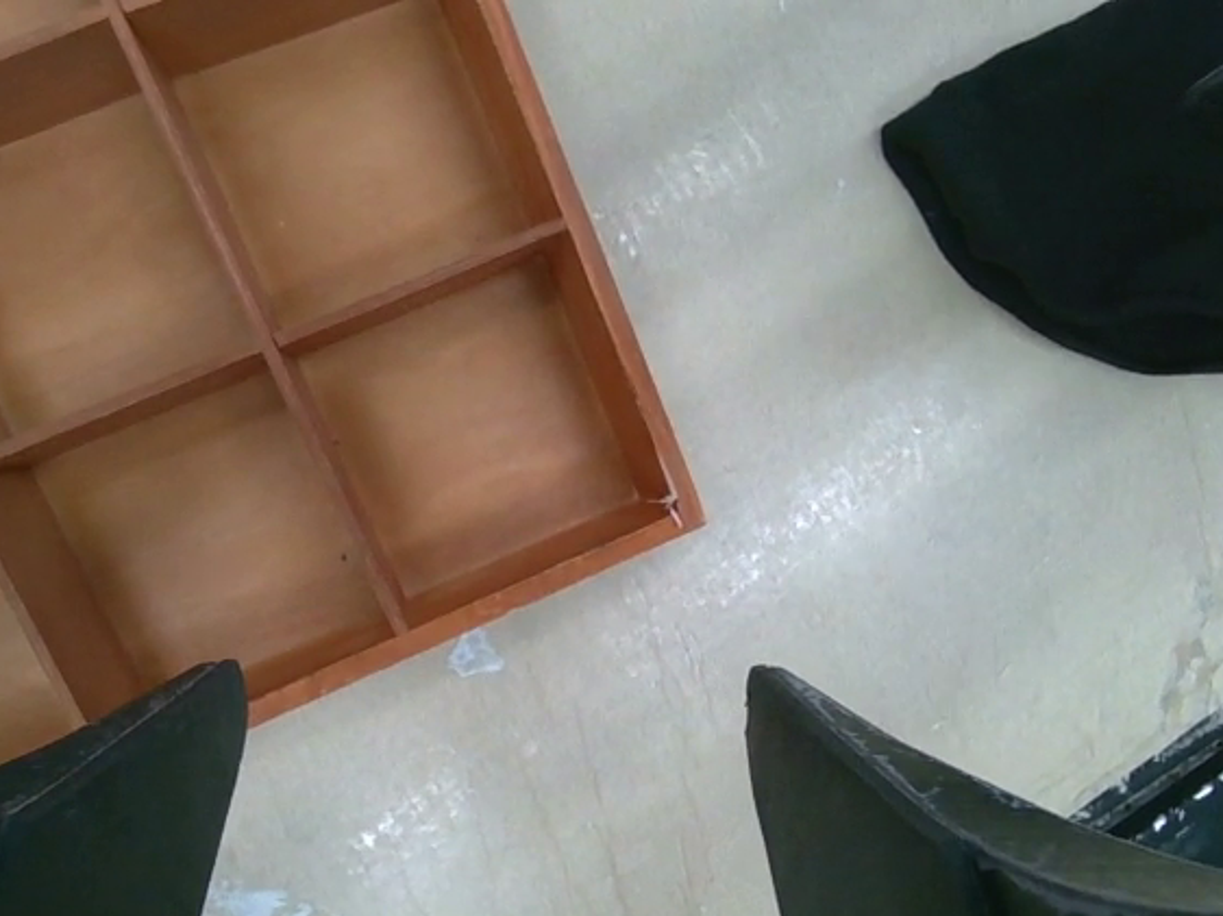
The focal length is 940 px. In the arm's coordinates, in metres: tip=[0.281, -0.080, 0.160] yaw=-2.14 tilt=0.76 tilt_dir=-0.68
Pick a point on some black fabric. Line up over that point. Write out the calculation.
Black fabric: pixel (1158, 201)
Going straight down, the gripper lands at: (459, 565)
Error right in the picture ~ 0.232 m
Error up in the picture ~ 0.122 m
Picture right, in the arm's axes = (cos(yaw), sin(yaw)) = (cos(-2.14), sin(-2.14)) = (-0.539, -0.842)
Picture up, in the arm's axes = (-sin(yaw), cos(yaw)) = (0.842, -0.539)
Move = error right * picture right + error up * picture up = 0.232 * (-0.539, -0.842) + 0.122 * (0.842, -0.539) = (-0.022, -0.261) m
New position = tip + move = (0.281, -0.080) + (-0.022, -0.261) = (0.259, -0.341) m
Distance to move = sqrt((-0.022)**2 + (-0.261)**2) = 0.262 m
Lined up to begin with (within 0.02 m)? 0.262 >= 0.02, so no
